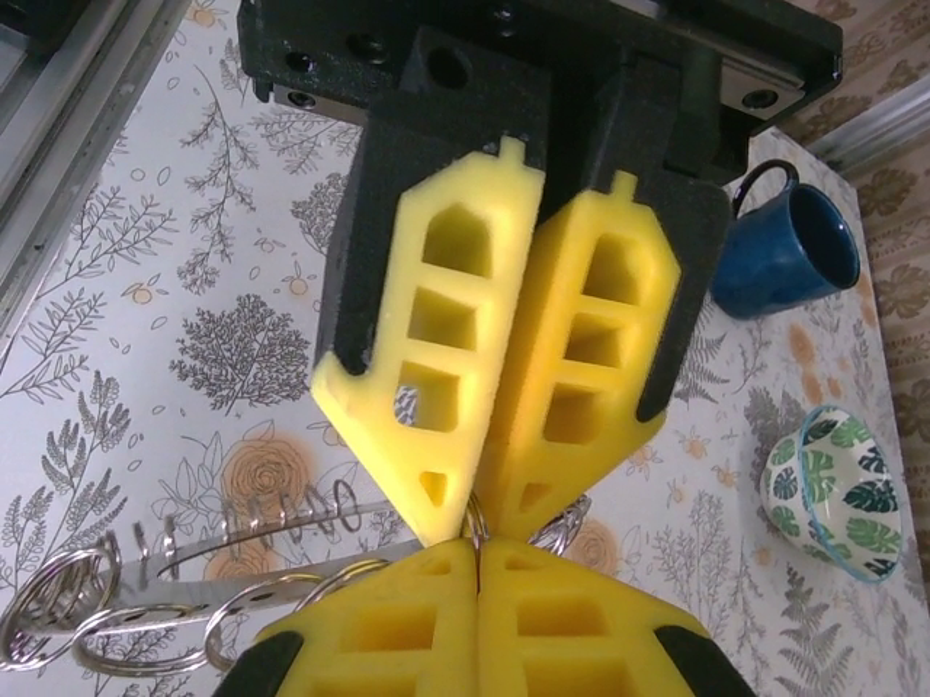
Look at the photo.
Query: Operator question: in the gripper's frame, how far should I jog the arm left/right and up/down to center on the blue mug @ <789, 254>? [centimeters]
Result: Go 23.5 cm right and 4.0 cm down.
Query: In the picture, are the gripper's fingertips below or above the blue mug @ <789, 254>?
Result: In the picture, the gripper's fingertips are below the blue mug @ <789, 254>.
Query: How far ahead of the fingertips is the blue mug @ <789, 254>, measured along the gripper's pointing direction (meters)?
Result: It's 0.329 m.
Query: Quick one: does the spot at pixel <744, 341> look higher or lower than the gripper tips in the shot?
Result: The spot at pixel <744, 341> is higher in the shot.
